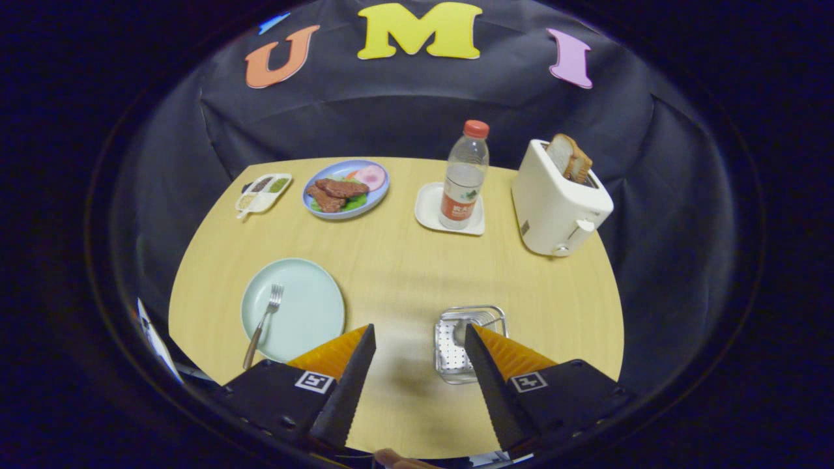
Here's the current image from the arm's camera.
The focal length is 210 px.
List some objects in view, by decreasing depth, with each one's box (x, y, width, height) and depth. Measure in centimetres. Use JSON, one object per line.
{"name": "blue plate", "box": [302, 159, 88, 61], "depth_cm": 49.6}
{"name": "white square plate", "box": [414, 182, 71, 54], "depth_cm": 45.2}
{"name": "brown cooked meat", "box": [315, 178, 54, 20], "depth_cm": 41.7}
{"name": "brown cooked meat", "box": [306, 185, 40, 28], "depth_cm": 39.7}
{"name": "fork", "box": [243, 284, 40, 86], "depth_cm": 29.6}
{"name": "light green plate", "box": [241, 258, 104, 104], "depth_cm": 28.2}
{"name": "white toaster", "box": [511, 139, 103, 118], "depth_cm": 27.2}
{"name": "bread slice", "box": [546, 134, 46, 50], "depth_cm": 27.0}
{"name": "plastic water bottle", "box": [439, 120, 50, 110], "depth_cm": 26.5}
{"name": "metal wire basket", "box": [434, 305, 74, 79], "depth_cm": 24.8}
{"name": "bread slice", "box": [473, 324, 85, 58], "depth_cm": 8.9}
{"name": "bread slice", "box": [287, 325, 81, 56], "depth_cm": 8.9}

